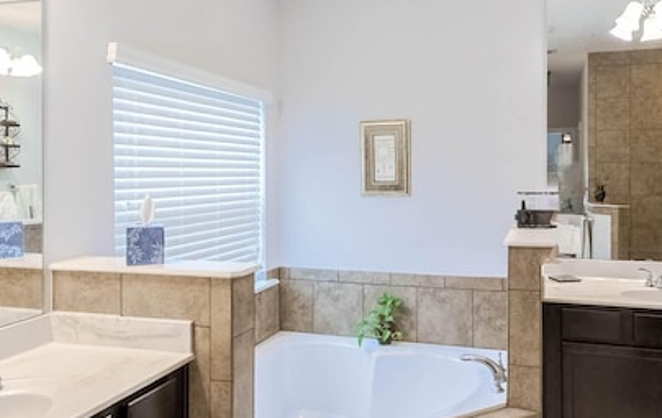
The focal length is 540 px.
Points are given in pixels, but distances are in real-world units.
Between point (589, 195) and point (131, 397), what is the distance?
8.26ft

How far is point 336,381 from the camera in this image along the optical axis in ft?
10.6

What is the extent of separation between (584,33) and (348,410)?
2555mm

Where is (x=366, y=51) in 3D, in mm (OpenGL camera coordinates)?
(230, 999, -3431)

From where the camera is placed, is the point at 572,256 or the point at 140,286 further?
the point at 572,256

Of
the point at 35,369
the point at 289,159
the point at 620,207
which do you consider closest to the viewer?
the point at 35,369

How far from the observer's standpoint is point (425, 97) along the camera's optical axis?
3293 mm

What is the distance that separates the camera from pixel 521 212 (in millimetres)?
2824

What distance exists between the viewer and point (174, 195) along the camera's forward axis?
2871 millimetres

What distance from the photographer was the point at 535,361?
2.29m

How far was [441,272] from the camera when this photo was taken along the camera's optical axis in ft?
10.7

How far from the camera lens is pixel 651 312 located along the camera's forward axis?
2332 millimetres

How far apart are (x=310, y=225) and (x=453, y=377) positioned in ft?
4.37

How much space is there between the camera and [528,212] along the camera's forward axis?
285cm

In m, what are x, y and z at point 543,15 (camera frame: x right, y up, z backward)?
(1.22, 1.11, -3.00)

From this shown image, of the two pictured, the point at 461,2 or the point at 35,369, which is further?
the point at 461,2

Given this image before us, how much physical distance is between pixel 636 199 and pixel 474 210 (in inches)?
35.6

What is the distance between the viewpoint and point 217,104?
3.18m

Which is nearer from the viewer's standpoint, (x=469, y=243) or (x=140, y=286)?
(x=140, y=286)

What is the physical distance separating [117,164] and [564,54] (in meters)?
2.43

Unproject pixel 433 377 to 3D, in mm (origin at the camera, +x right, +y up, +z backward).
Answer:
(579, -944, -3013)

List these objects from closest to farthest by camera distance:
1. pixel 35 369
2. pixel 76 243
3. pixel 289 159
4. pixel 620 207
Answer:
pixel 35 369
pixel 76 243
pixel 620 207
pixel 289 159

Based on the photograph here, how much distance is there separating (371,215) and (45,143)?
75.4 inches
